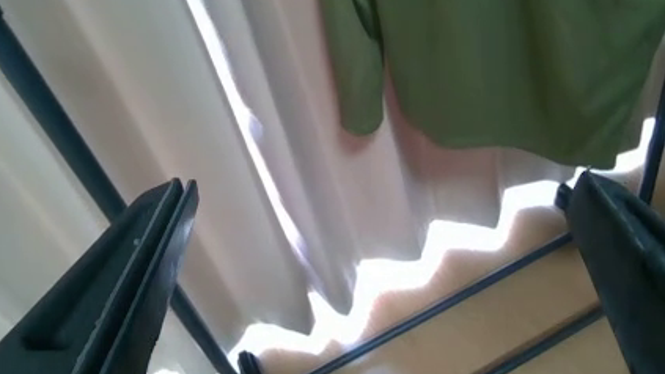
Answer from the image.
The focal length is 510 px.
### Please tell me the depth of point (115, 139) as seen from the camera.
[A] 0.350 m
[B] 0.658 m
B

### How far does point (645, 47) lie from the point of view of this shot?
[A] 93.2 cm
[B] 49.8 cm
B

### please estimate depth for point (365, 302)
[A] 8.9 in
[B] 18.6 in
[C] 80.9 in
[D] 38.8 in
D

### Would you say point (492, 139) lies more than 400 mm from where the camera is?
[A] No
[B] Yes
B

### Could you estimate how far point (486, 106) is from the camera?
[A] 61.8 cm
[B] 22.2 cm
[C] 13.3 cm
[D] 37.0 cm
A

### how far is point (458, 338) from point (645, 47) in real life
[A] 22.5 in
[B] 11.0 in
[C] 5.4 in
A

